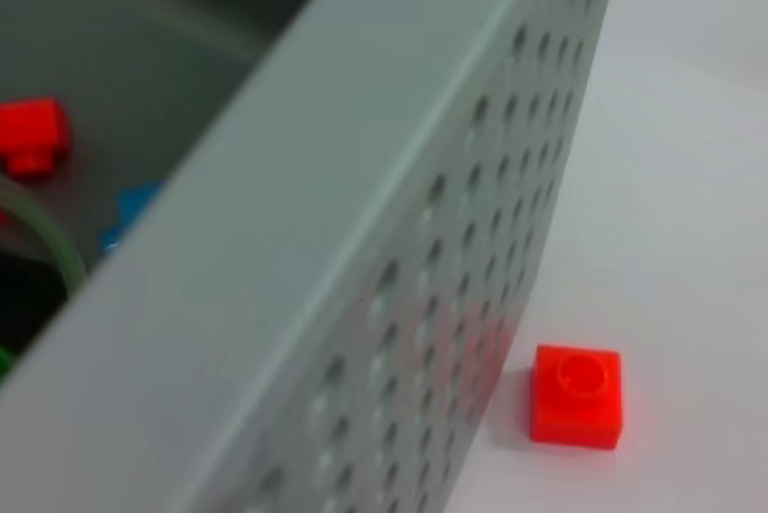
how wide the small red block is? around 0.7 inches
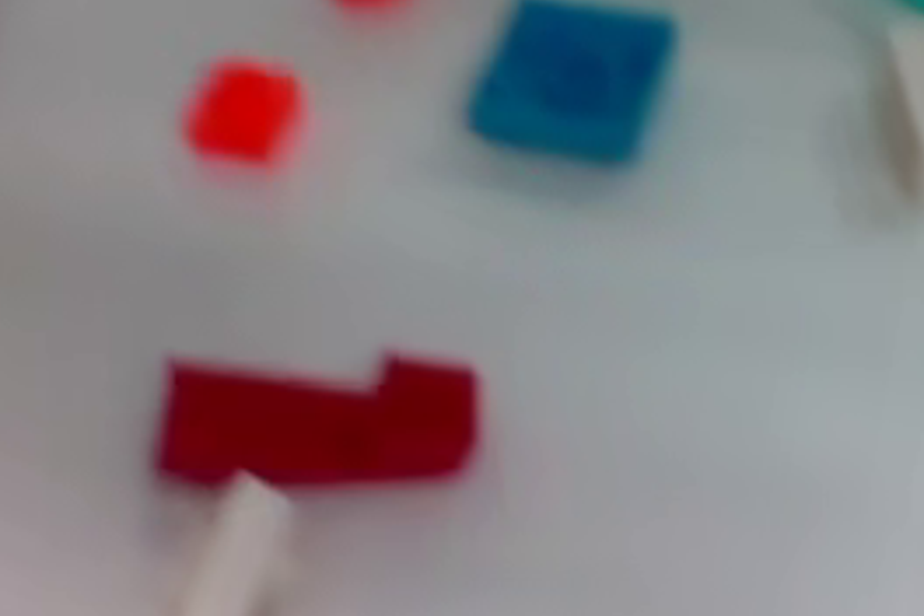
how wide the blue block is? around 1.3 inches
